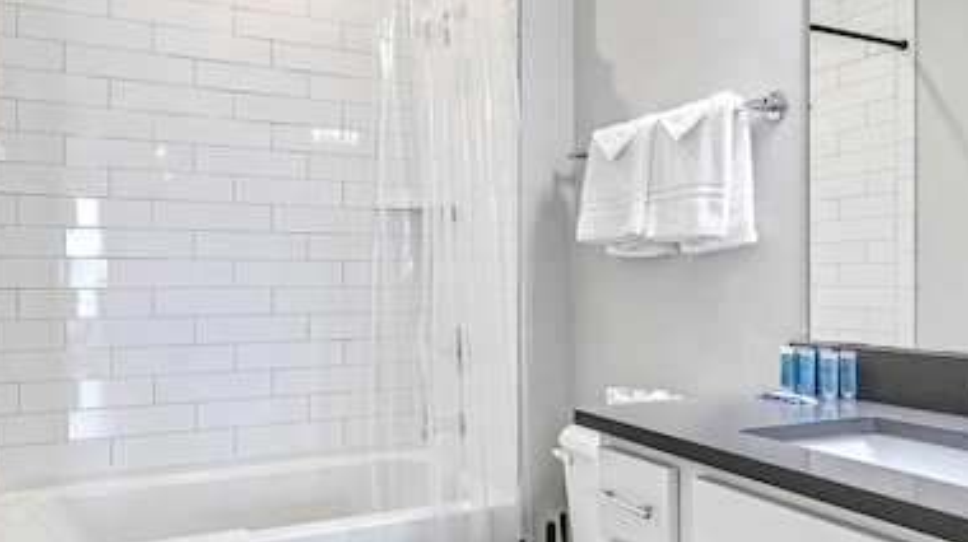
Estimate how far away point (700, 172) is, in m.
1.78
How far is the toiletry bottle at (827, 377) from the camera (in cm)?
155.7
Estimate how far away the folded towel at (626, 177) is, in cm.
203.9
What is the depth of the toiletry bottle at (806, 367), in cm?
158.6
